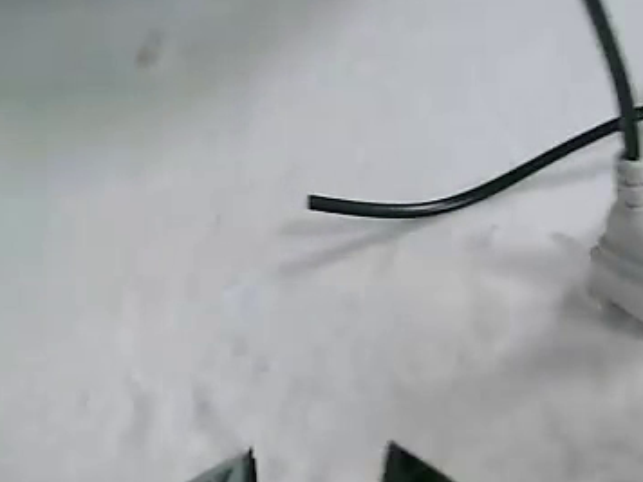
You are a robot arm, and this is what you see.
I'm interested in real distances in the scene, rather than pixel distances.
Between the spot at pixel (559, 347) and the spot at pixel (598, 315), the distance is 0.6 inches.
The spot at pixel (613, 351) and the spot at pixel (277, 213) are 4.9 inches apart.
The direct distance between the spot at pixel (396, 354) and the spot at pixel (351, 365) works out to 0.6 inches.
